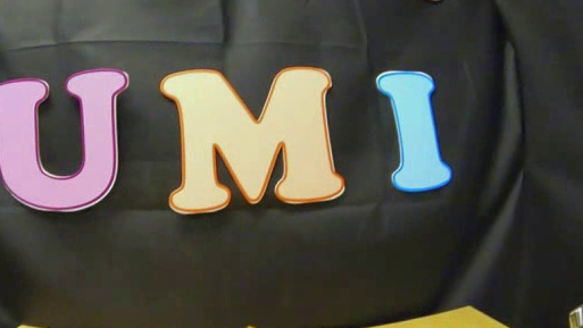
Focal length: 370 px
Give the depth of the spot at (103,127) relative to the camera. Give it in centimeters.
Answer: Roughly 59.8 centimeters
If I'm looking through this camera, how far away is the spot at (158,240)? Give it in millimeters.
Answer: Roughly 635 millimeters
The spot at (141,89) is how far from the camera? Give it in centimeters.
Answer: Roughly 62.1 centimeters
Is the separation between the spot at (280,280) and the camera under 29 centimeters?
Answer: No
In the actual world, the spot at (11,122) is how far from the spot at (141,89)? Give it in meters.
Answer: Roughly 0.273 meters
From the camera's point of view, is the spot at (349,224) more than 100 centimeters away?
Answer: No
